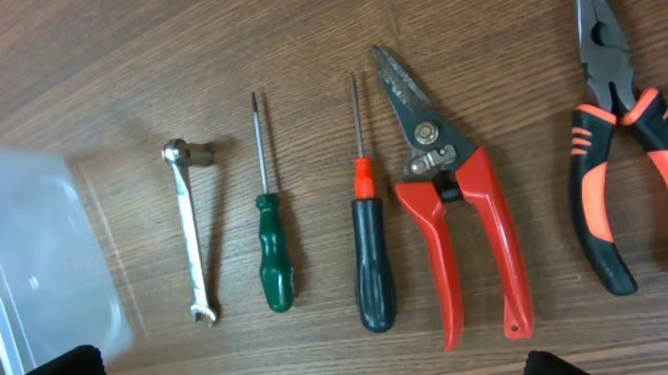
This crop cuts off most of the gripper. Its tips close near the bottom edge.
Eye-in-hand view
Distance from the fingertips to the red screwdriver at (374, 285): 14 cm.
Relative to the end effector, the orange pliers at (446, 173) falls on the right.
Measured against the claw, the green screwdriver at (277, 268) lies left.
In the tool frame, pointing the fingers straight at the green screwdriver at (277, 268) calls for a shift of 2 cm left and 7 cm down.
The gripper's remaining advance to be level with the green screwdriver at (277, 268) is 15 cm.
